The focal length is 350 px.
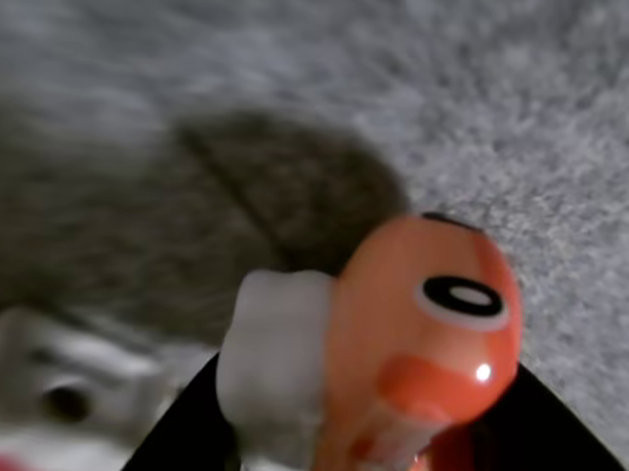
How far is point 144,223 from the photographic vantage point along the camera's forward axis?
100 millimetres

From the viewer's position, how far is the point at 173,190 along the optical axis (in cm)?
9.5

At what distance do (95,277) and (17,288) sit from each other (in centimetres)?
2.6

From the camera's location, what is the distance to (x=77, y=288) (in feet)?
0.36

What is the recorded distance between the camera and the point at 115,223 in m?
0.10

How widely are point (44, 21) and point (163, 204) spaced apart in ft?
0.16

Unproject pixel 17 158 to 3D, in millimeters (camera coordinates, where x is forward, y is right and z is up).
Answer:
(89, -79, 21)

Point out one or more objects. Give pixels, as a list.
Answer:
- shrimp sushi [418, 346]

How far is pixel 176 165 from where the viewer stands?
9.2cm

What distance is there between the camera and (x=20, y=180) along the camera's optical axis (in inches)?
3.64

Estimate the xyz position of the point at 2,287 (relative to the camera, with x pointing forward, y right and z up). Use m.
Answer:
(0.109, -0.099, -0.016)

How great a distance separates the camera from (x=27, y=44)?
0.08 metres

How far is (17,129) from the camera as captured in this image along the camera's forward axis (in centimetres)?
8.6

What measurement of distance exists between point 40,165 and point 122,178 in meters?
0.02
